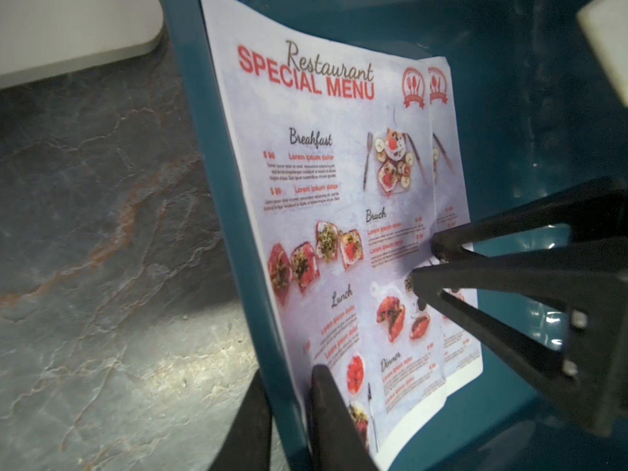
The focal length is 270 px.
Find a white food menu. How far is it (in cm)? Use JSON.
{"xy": [333, 112], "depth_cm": 11.8}
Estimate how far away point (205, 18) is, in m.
0.076
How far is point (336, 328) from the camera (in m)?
0.114
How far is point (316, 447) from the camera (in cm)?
7.2
